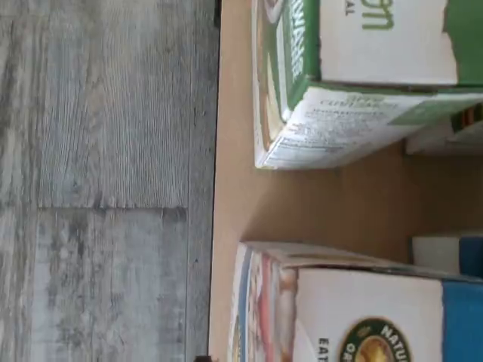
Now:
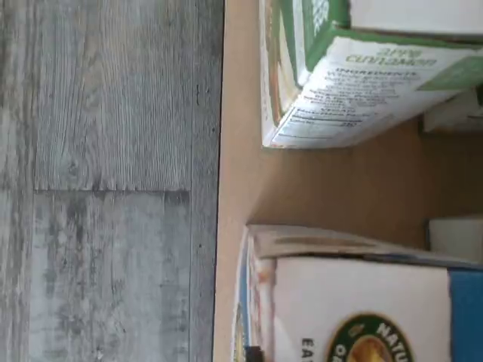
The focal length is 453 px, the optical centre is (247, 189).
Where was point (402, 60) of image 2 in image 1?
[368, 104]
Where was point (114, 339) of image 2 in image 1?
[113, 351]
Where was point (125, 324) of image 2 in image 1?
[124, 336]
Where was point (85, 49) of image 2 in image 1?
[88, 74]
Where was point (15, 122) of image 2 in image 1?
[20, 143]
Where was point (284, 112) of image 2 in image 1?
[272, 140]
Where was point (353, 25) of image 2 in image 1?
[323, 78]
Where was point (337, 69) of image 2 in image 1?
[314, 110]
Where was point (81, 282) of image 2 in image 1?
[81, 295]
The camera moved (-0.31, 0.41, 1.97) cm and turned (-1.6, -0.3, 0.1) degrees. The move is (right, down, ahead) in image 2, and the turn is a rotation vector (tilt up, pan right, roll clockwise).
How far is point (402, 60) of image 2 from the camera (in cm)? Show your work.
In image 1: (368, 104)
Lens distortion: small
Corrected for the turn = (368, 104) rotated by (1.6, 0.3, -0.1) degrees = (371, 90)
Shift in x = 371 - 402 = -31 px
Pixels from centre = 371 - 247 = 124 px
Depth = (focal length * move right - pixels from centre * move ahead) / shift = (453 * (-0.31) - 124 * 1.97) / (-31) = (-140.43 - 244.28) / (-31) = -384.71 / (-31) = 12.4 cm
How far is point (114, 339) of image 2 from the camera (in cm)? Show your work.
In image 1: (113, 351)
Lens distortion: small
Corrected for the turn = (113, 351) rotated by (1.6, 0.3, -0.1) degrees = (117, 337)
Shift in x = 117 - 114 = 3 px, too small to triangulate
Estimated depth ≈ 38.1 cm
